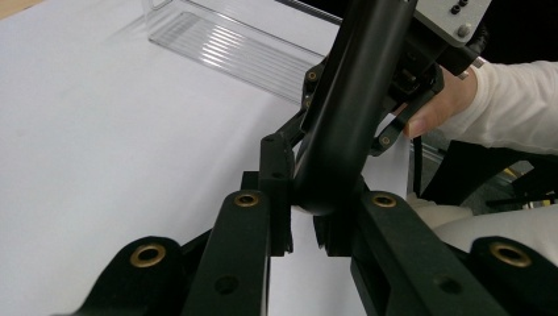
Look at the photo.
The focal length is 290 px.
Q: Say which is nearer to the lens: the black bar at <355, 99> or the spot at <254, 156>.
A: black bar at <355, 99>
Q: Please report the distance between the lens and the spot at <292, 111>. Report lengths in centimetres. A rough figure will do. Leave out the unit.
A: 35
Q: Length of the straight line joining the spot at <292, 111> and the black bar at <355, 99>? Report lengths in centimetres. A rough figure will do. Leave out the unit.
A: 28
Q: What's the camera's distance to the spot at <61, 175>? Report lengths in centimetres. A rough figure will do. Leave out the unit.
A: 24
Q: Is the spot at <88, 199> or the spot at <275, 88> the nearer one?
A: spot at <88, 199>
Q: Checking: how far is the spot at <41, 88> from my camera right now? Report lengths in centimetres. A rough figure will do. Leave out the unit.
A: 29
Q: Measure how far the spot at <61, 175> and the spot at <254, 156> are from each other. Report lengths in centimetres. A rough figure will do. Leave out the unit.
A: 17
